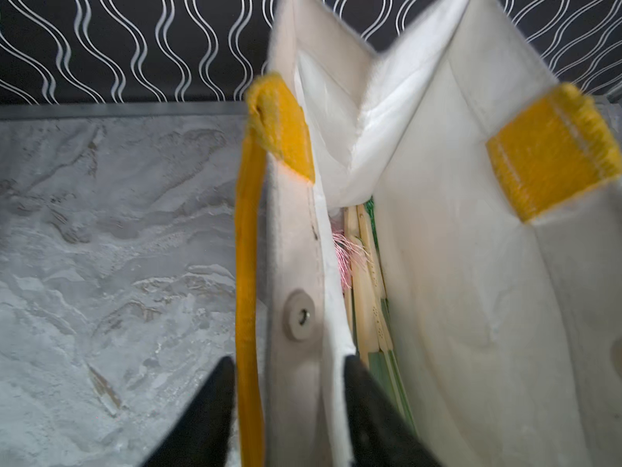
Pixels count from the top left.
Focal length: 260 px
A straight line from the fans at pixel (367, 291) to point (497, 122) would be 17 cm long.
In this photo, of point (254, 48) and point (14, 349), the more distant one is point (254, 48).
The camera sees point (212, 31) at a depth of 28 cm.
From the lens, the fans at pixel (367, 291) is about 27 cm away.
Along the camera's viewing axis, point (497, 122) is 13 cm out.
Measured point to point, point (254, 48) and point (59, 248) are 30 cm apart.
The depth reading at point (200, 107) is 34 cm.
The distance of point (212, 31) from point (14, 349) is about 36 cm.
